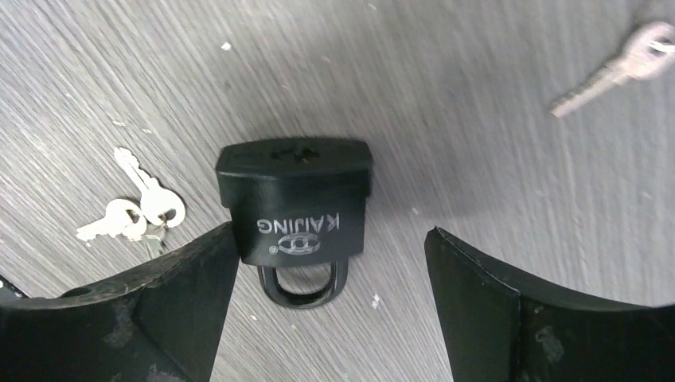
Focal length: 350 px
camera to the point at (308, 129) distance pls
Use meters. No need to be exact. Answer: ~0.14 meters
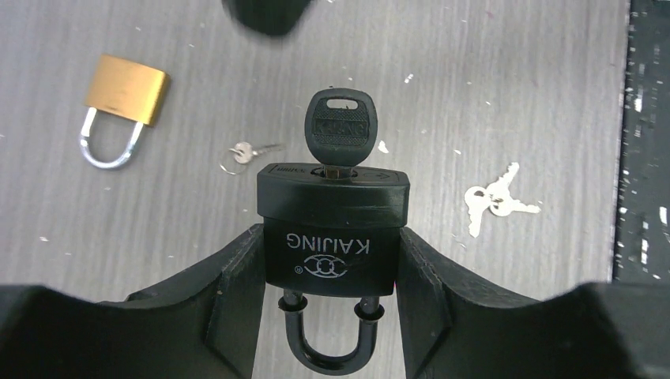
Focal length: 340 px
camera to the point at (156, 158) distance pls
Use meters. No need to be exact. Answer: ~0.31 meters
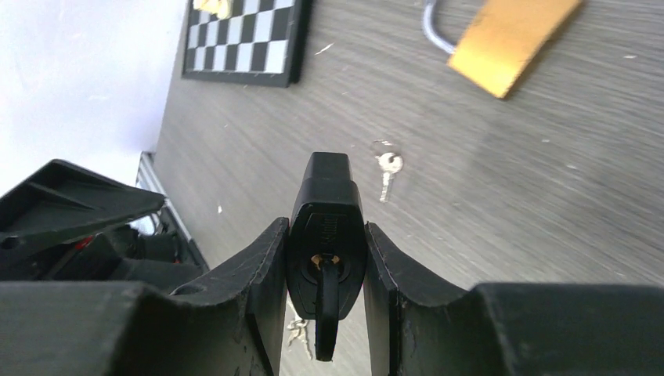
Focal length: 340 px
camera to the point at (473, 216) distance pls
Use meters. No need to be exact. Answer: ~0.24 meters
